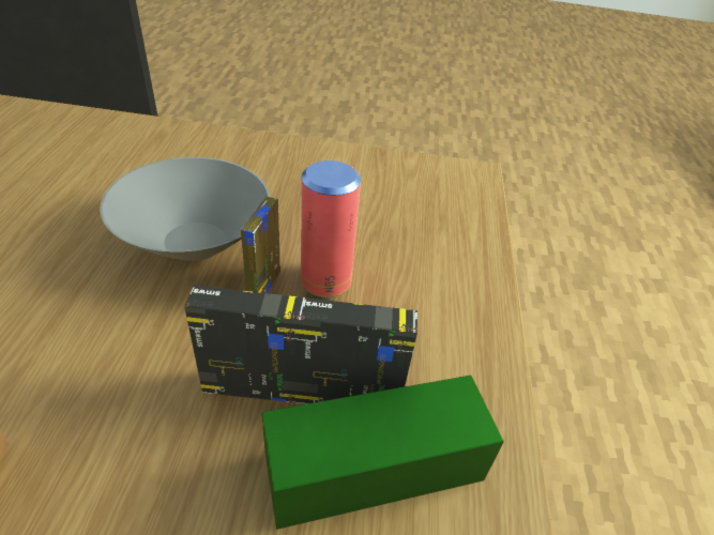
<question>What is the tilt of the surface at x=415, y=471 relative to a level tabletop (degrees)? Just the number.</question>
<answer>90</answer>
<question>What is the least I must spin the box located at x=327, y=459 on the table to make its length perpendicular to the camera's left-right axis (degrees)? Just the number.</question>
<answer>72</answer>
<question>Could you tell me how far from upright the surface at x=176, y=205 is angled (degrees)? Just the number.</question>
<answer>44</answer>
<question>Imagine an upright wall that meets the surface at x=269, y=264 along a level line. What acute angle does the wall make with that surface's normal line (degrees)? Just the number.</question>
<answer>90</answer>
